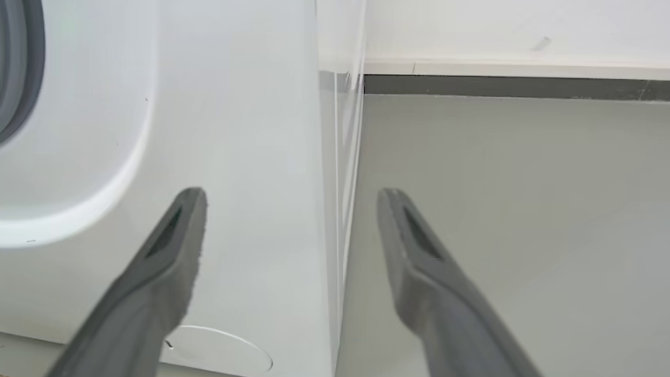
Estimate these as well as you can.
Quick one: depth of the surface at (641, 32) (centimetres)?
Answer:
74.4cm
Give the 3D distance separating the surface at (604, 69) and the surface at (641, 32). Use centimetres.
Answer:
7.4cm
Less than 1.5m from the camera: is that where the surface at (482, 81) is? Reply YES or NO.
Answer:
YES
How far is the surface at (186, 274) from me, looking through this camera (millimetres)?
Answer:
88mm
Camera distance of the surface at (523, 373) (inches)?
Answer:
2.8in
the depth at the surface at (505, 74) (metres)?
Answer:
0.811m
